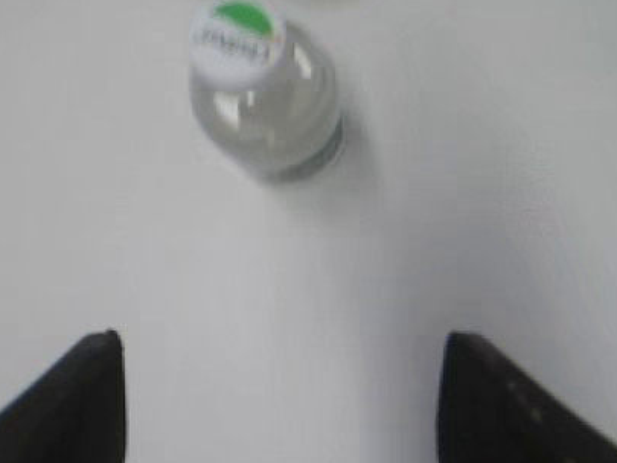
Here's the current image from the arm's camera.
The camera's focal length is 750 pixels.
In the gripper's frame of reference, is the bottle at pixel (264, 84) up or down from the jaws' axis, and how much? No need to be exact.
Up 1 inch.

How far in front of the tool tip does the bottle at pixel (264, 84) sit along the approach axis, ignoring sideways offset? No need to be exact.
5 inches.

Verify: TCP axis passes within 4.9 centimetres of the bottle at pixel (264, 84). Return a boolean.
True

